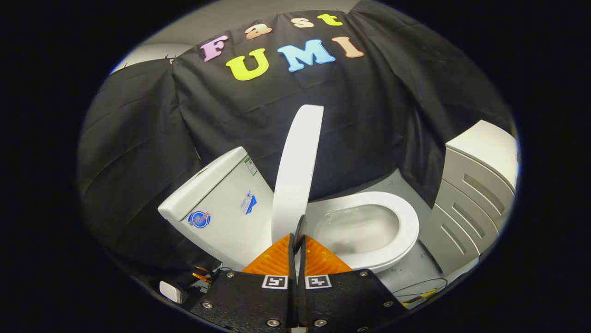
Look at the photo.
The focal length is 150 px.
At what distance from the camera does the point at (x=189, y=93) appear?

82.2 centimeters.

At which pixel can you see the seat, and how far away, in centimetres?

(x=406, y=231), 29.0 centimeters

